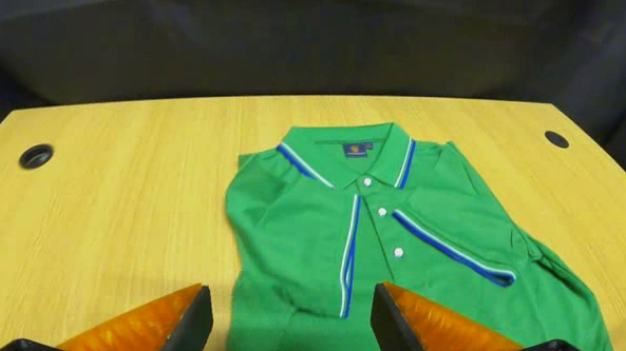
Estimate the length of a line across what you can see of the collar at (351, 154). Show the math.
Physical span ≈ 15.3 cm
Edges: (285, 156), (412, 154)
Span in pixels = sqrt((412 - 285)^2 + (156 - 154)^2) = 127 px
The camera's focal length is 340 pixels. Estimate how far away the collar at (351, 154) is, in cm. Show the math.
Depth = focal length * physical span / span in pixels = 340 * 15.3 / 127 = 41.0 cm
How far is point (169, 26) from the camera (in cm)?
41.3
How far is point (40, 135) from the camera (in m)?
0.388
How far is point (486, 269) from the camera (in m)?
0.251
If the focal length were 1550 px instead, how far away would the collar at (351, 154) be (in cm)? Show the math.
Depth = focal length * physical span / span in pixels = 1550 * 15.3 / 127 = 186.7 cm
